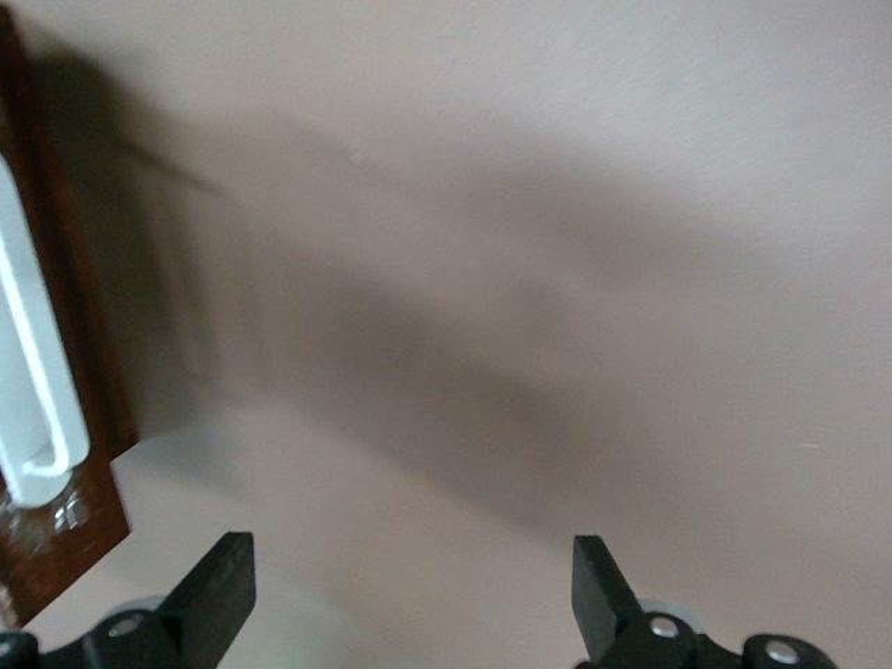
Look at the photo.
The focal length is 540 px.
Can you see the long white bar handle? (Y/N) Y
